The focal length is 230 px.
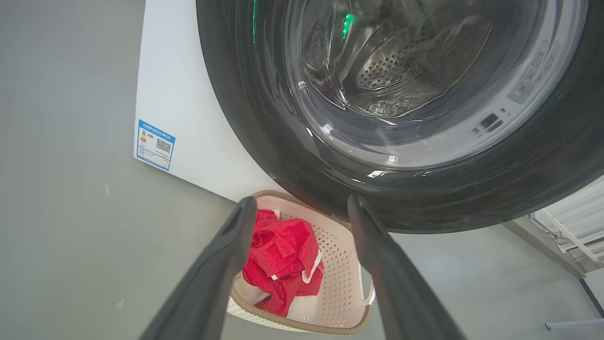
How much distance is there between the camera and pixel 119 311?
34.8 cm

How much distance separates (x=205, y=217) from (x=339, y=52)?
542mm

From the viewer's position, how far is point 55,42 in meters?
0.49

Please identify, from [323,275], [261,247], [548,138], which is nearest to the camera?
[548,138]

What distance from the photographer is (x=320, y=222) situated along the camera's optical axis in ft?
1.78

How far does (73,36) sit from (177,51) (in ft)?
1.59

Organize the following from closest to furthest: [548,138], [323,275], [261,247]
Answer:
[548,138]
[261,247]
[323,275]

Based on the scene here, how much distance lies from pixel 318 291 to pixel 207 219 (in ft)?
1.03

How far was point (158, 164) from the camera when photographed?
0.47m

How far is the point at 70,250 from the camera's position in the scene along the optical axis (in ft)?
1.15

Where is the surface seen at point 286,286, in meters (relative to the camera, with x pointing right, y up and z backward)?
(-0.030, -0.205, -0.432)

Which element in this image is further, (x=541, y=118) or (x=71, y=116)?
(x=71, y=116)

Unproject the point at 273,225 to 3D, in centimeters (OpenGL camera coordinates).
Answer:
(-5.4, -8.7, -42.2)

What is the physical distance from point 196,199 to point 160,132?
0.17m

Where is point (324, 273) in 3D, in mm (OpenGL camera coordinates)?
(56, -246, -589)

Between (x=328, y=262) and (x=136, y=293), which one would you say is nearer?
(x=136, y=293)

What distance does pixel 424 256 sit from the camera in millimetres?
968

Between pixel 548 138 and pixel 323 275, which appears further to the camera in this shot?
pixel 323 275

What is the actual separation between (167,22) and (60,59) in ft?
1.42

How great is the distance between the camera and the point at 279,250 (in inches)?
16.49

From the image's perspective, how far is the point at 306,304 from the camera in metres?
0.53

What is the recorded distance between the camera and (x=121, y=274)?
374mm

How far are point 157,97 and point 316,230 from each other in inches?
16.65
